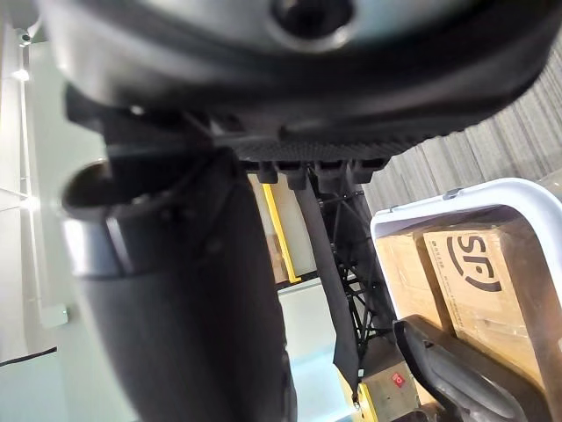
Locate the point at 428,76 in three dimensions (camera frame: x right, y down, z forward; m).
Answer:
(0.025, -0.025, 0.047)

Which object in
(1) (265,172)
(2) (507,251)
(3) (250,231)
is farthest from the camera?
(2) (507,251)

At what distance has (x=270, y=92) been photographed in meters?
0.048

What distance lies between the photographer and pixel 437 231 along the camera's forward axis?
394 mm

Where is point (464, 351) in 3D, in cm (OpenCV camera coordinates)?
(25.1, 19.0, 37.4)

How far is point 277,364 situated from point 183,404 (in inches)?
0.99

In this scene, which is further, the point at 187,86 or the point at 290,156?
the point at 290,156

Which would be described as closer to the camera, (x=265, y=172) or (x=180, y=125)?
(x=180, y=125)

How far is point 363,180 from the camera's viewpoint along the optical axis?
0.404 feet

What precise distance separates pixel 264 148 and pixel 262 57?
0.079ft

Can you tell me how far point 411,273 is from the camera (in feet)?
1.547

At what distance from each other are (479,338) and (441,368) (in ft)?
0.285

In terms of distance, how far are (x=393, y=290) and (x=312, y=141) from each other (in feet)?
1.806

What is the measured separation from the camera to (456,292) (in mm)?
388

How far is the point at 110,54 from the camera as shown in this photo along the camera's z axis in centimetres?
4.5

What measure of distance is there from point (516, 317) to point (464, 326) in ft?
0.293

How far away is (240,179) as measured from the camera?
62 millimetres

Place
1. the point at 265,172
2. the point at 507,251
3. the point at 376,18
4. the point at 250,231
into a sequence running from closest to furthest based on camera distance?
1. the point at 376,18
2. the point at 250,231
3. the point at 265,172
4. the point at 507,251

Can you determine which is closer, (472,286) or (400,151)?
(400,151)

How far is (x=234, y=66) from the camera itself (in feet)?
0.147

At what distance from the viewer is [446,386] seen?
40.7 cm

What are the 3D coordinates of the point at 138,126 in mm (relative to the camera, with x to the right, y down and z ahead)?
(-29, -18, 52)

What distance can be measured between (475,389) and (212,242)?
45.2 centimetres
